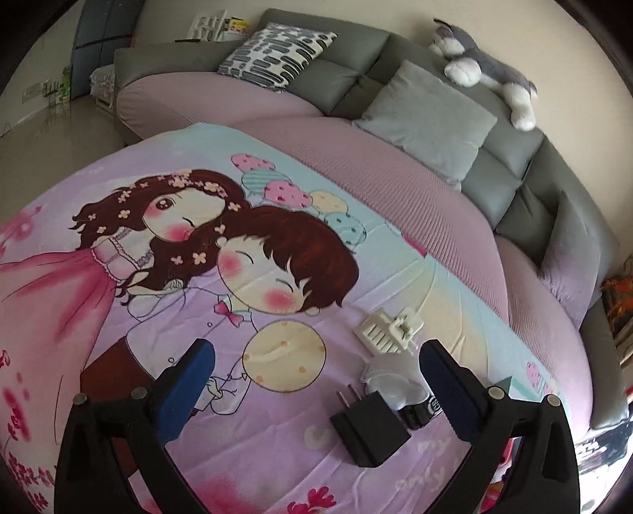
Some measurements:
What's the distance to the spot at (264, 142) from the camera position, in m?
I'd say 0.416 meters.
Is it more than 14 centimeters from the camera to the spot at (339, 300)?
yep
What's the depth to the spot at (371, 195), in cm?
Roughly 40.9 centimeters.
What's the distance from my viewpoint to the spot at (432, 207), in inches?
Looks like 18.5 inches.
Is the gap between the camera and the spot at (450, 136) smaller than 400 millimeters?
nope
